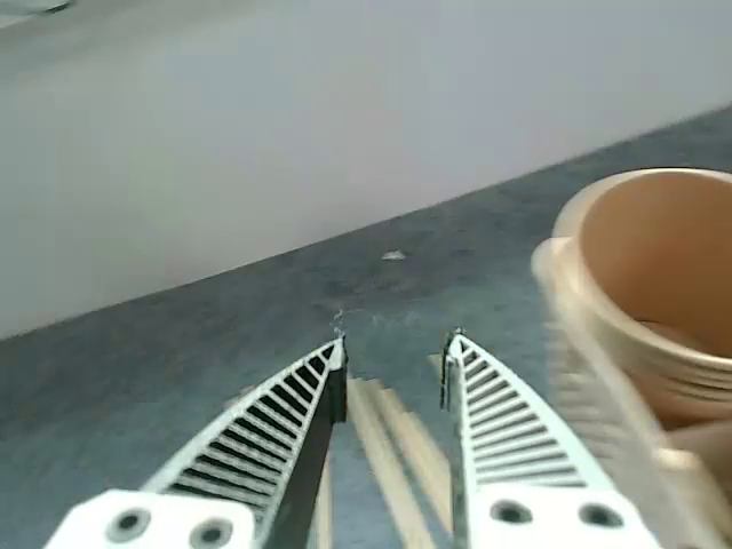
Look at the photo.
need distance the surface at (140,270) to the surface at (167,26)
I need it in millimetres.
206 mm.

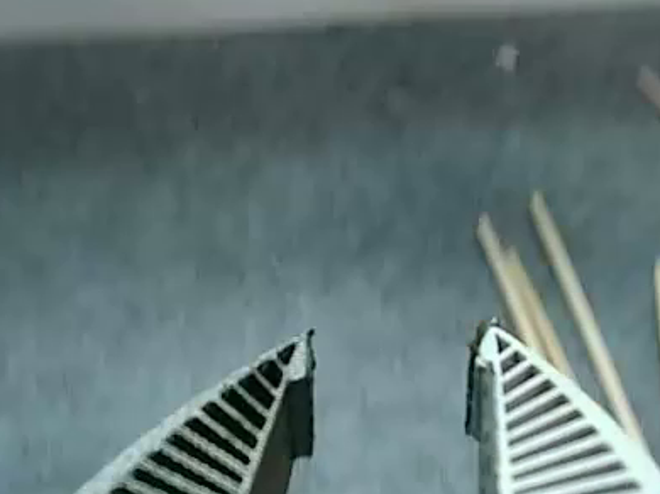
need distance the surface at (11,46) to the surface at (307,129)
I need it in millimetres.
196 mm.

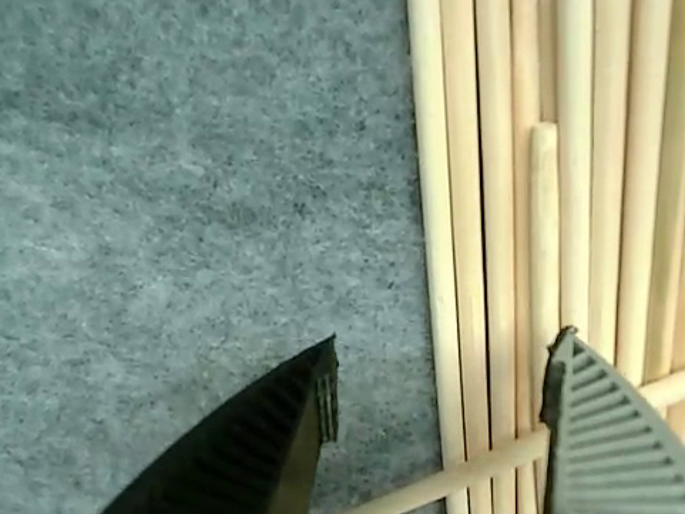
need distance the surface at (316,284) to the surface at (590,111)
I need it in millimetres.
65 mm.

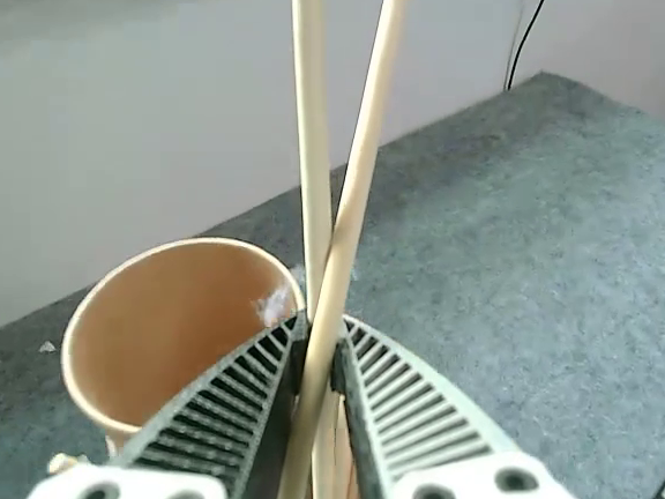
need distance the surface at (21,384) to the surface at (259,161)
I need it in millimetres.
258 mm.

